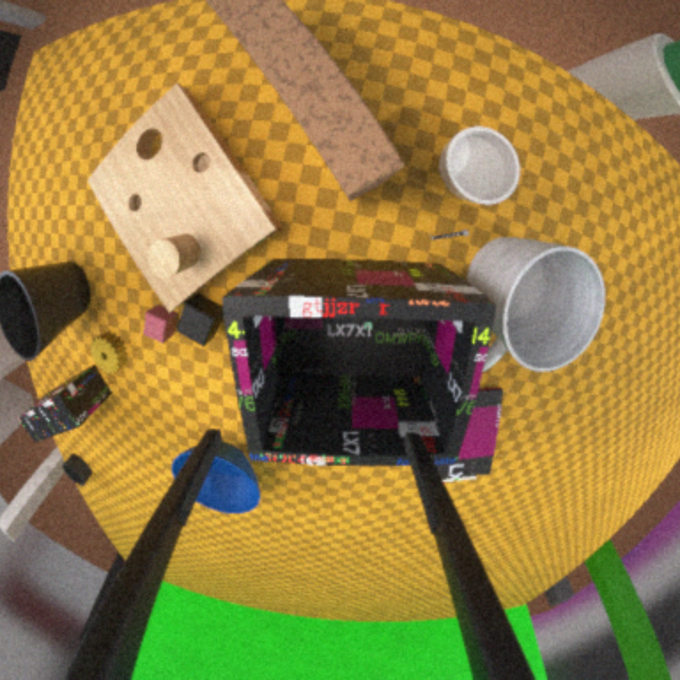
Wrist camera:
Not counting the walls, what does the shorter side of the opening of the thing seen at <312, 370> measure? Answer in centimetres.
8 cm
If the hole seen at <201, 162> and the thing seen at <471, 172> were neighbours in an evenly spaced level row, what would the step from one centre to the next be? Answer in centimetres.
18 cm
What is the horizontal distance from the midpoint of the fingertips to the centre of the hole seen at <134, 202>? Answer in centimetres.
17 cm
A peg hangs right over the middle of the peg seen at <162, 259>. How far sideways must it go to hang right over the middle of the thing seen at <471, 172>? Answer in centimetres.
20 cm
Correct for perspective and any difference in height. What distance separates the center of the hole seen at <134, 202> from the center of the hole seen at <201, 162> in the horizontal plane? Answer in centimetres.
6 cm
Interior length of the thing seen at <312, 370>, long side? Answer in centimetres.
10 cm
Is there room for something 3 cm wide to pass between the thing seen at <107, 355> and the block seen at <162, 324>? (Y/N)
Y
